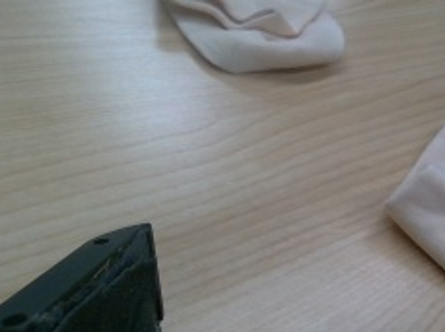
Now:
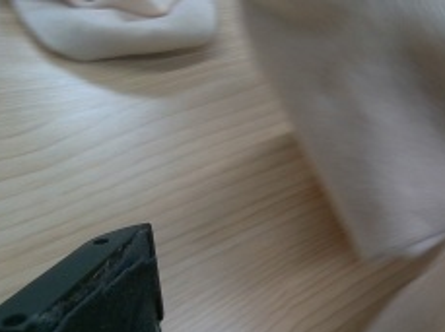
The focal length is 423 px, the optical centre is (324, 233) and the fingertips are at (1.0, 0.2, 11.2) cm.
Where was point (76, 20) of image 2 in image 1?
[233, 39]
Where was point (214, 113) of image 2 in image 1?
[344, 121]
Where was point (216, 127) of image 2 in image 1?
[347, 132]
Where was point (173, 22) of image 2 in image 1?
[312, 42]
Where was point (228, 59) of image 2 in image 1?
[352, 74]
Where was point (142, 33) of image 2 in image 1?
[288, 51]
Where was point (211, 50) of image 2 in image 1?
[340, 66]
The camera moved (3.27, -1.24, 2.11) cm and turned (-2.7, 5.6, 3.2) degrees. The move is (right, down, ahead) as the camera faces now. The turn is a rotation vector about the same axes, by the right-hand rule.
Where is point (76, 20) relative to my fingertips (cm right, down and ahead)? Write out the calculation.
In image 1: (233, 39)
Lens distortion: small
With the camera's turn undone = (233, 39) rotated by (2.7, -5.6, -3.2) degrees = (174, 15)
Parallax in x = 174 - 76 = 98 px
Pixels from centre = 174 - 324 = -150 px
Depth = (focal length * move right - pixels from centre * move ahead) / parallax = (423 * 3.27 - (-150) * 2.11) / 98 = (1383.21 - (-316.5)) / 98 = 1699.71 / 98 = 17.3 cm
Right of the camera ~ -10.3 cm
Down from the camera ~ -8.8 cm
Offset = (right, down, depth) - fingertips = (-10.3, -8.8, 17.3) - (1.0, 0.2, 11.2) = (-11.3, -9.0, 6.1) cm
Between the fingers? no
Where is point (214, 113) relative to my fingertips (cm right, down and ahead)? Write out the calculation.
In image 1: (344, 121)
Lens distortion: small
With the camera's turn undone = (344, 121) rotated by (2.7, -5.6, -3.2) degrees = (296, 99)
Parallax in x = 296 - 214 = 82 px
Pixels from centre = 296 - 324 = -28 px
Depth = (focal length * move right - pixels from centre * move ahead) / parallax = (423 * 3.27 - (-28) * 2.11) / 82 = (1383.21 - (-59.08)) / 82 = 1442.29 / 82 = 17.6 cm
Right of the camera = (x - centre x) * depth / focal length = (214 - 324) * 17.6 / 423 = -4.6 cm
Down from the camera = (y - centre y) * depth / focal length = (113 - 233) * 17.6 / 423 = -5.0 cm
Offset = (right, down, depth) - fingertips = (-4.6, -5.0, 17.6) - (1.0, 0.2, 11.2) = (-5.6, -5.2, 6.4) cm
Between the fingers? no
